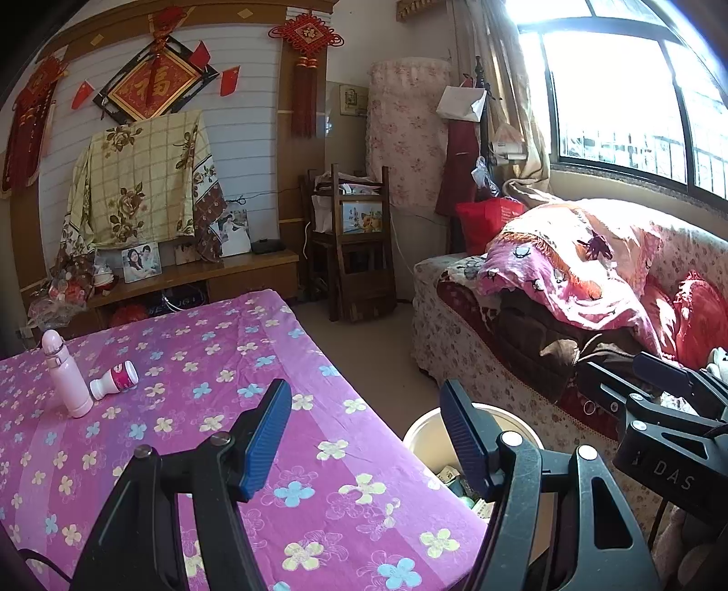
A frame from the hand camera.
Work out which of the spot at pixel 142,334 and the spot at pixel 422,533 is closer to the camera.
the spot at pixel 422,533
Where along the depth axis is the spot at pixel 196,286, counting from the camera (meters)?
about 1.45 m
From the camera, how far is the spot at pixel 336,198 (meters)?
about 1.40 m
Which lies at a shorter distance from the camera: the spot at pixel 315,77 or the spot at pixel 359,152?
the spot at pixel 315,77
how far away is the spot at pixel 565,152 from the camera in this shot
Answer in meters.
about 1.20 m
